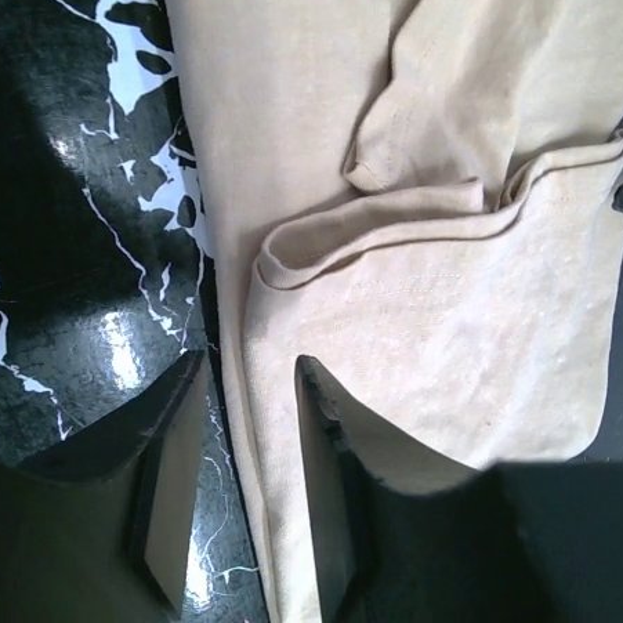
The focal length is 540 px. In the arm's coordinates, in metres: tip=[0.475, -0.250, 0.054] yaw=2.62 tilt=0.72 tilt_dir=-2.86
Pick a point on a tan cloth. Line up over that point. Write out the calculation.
Tan cloth: at (456, 90)
Going straight down, the gripper lands at: (192, 318)
Offset right in the image: about 0.091 m
Offset up in the image: about 0.072 m
Image right, in the arm's axes = (cos(yaw), sin(yaw)) = (cos(2.62), sin(2.62)) = (-0.867, 0.498)
Image up, in the arm's axes = (-sin(yaw), cos(yaw)) = (-0.498, -0.867)
Move = offset right * image right + offset up * image up = 0.091 * (-0.867, 0.498) + 0.072 * (-0.498, -0.867) = (-0.115, -0.017) m
Goal = tip + move = (0.475, -0.250) + (-0.115, -0.017) = (0.360, -0.267) m
Distance to move = sqrt((-0.115)^2 + (-0.017)^2) = 0.116 m
Lined up to begin with (within 0.02 m)? 0.116 >= 0.02, so no
